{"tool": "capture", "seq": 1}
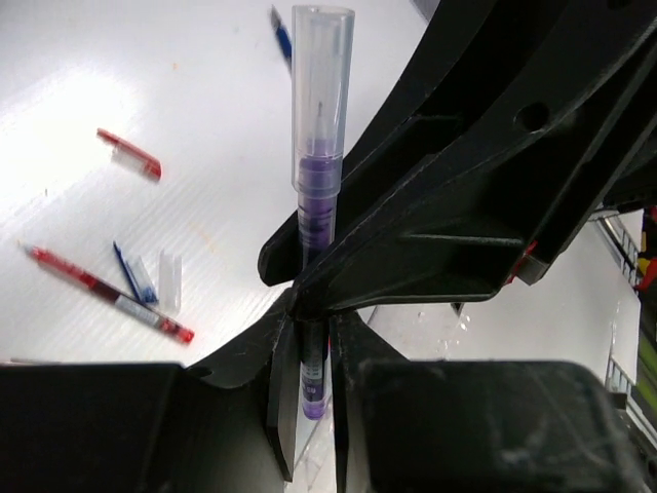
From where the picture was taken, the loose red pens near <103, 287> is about 26.8 centimetres away.
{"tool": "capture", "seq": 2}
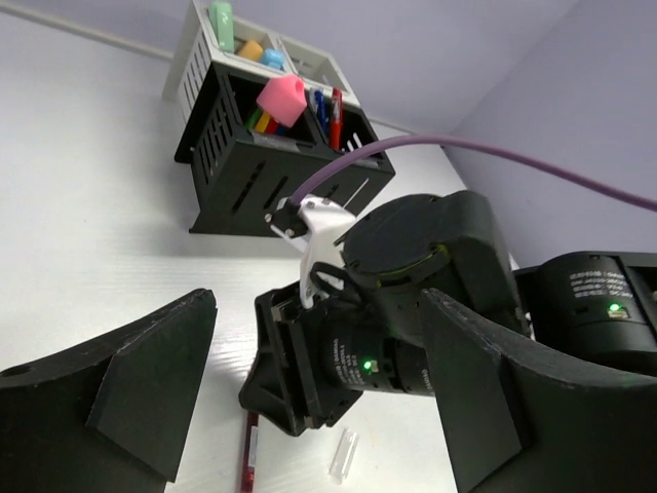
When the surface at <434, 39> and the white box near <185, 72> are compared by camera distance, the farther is the surface at <434, 39>.
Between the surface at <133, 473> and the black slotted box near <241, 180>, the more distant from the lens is the black slotted box near <241, 180>.
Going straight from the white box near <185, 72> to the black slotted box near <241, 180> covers 19.0 centimetres.
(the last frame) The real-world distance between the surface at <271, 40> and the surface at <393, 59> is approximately 34.0 centimetres.
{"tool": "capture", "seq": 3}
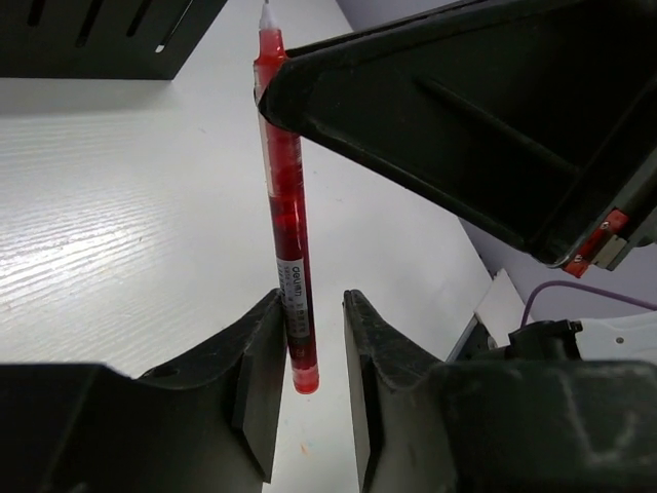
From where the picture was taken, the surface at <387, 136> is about 9.1 centimetres away.
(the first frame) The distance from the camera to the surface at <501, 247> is 14.0 centimetres.
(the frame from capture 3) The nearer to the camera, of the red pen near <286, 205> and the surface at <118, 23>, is the red pen near <286, 205>.
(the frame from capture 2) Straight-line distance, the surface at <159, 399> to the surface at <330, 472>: 28.1 centimetres.
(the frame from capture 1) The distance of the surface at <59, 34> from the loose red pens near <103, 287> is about 18.5 centimetres.
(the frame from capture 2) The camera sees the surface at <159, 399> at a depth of 10.3 centimetres.
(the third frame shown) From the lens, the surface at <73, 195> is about 26.5 centimetres away.
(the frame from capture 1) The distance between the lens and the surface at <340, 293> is 12.4 centimetres.
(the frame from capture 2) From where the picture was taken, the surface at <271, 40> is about 45.4 centimetres away.
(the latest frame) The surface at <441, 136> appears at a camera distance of 9.3 centimetres.
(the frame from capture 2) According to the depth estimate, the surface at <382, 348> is 22.8 centimetres from the camera.
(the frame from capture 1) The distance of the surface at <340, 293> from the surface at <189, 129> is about 26.5 centimetres.
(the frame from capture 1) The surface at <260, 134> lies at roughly 37.2 centimetres from the camera.
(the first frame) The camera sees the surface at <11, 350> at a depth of 23.5 centimetres.
